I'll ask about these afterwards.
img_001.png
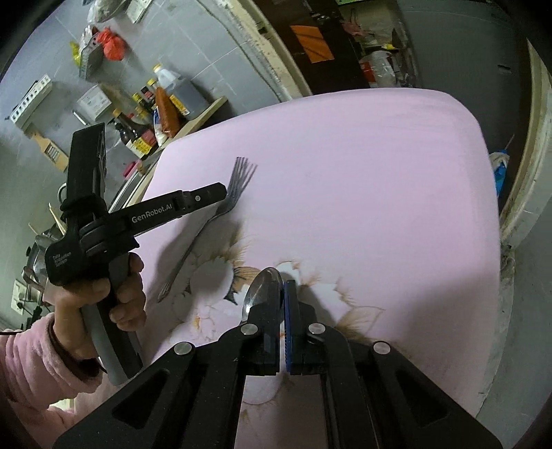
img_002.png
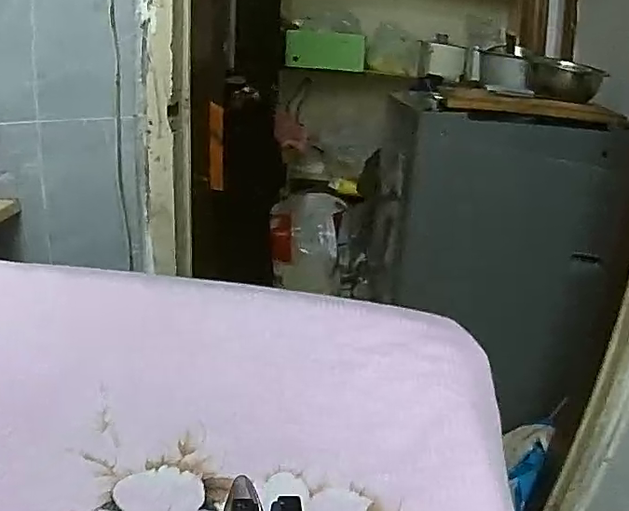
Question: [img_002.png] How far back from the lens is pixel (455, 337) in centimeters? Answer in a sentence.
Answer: Its depth is about 46 cm.

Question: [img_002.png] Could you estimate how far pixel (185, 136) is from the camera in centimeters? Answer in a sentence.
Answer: It's roughly 78 cm from the lens.

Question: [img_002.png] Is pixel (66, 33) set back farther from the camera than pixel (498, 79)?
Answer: No.

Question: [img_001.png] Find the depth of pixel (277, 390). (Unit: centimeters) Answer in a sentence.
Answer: I'd estimate 9 cm.

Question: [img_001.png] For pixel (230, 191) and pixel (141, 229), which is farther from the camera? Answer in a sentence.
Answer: The more distant is pixel (230, 191).

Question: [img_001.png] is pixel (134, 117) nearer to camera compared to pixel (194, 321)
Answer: No.

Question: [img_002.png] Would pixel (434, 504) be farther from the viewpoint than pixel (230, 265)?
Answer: No.

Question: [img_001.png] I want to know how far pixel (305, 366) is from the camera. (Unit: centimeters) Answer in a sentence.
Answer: It's about 7 cm away.

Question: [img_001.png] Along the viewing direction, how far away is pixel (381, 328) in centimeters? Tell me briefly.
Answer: About 9 cm.

